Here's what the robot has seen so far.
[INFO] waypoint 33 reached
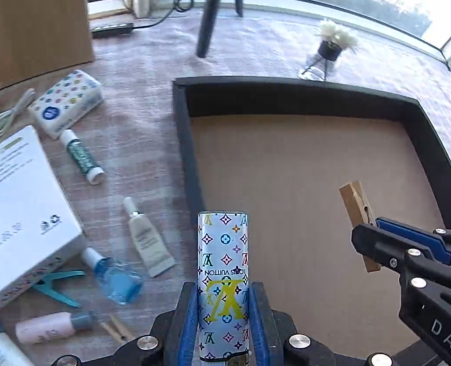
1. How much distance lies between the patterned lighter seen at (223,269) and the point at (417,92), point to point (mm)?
about 563 millimetres
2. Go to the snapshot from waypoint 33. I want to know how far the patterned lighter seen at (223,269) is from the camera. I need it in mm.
about 112 millimetres
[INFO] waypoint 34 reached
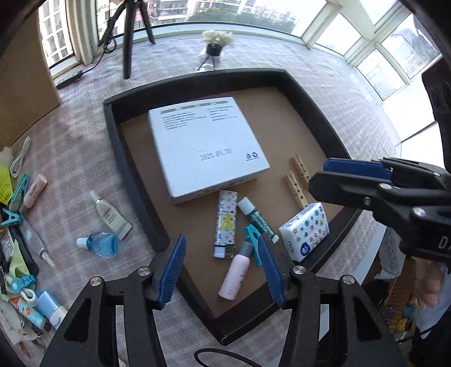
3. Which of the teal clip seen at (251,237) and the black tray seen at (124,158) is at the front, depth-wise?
the black tray
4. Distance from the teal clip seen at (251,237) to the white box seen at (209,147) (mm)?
about 110 millimetres
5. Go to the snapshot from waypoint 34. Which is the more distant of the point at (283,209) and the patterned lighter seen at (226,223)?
the point at (283,209)
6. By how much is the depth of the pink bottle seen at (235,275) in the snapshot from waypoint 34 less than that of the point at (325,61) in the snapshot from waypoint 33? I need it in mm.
137 millimetres
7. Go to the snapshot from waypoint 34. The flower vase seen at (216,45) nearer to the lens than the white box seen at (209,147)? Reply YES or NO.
NO
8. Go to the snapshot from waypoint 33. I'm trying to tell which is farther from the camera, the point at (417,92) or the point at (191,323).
the point at (417,92)
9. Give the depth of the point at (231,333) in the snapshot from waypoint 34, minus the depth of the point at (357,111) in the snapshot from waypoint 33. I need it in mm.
-198 millimetres
